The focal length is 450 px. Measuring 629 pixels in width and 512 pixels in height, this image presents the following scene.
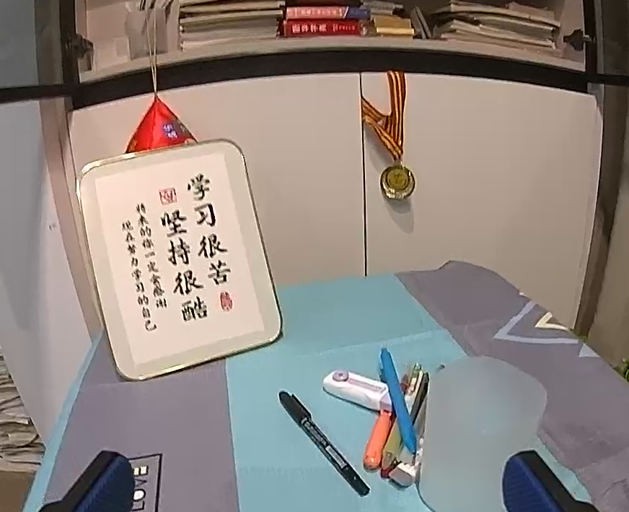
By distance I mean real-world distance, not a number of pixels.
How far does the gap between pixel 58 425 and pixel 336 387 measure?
274mm

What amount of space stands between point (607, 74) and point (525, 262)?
45.4cm

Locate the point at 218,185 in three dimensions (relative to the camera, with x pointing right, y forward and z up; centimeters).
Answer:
(-10.7, 48.5, 8.1)

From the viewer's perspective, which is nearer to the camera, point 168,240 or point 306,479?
point 306,479

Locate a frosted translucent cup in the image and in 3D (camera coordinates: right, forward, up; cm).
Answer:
[477,437], at (8.9, 21.4, -9.6)

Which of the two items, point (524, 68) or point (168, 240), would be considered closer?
point (168, 240)

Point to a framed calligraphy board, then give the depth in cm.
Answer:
[180, 258], 45.8 cm

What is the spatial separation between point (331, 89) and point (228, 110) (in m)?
0.175

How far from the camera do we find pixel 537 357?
1.394ft

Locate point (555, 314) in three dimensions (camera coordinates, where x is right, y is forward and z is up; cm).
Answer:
(56.6, 92.3, -11.9)

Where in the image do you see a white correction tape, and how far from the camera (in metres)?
(353, 390), 0.376 metres

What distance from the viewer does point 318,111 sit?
730 millimetres

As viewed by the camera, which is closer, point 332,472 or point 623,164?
point 332,472

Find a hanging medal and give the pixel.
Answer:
[397,178]

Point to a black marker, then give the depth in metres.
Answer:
[324, 441], 0.329 metres

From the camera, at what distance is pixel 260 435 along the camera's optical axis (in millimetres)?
345

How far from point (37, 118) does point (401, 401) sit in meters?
0.689

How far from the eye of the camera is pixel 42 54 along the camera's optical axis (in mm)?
586

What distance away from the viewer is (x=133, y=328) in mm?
428

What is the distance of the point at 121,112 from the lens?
0.680 meters

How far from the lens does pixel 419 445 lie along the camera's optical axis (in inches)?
12.12

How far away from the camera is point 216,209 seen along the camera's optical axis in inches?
18.90
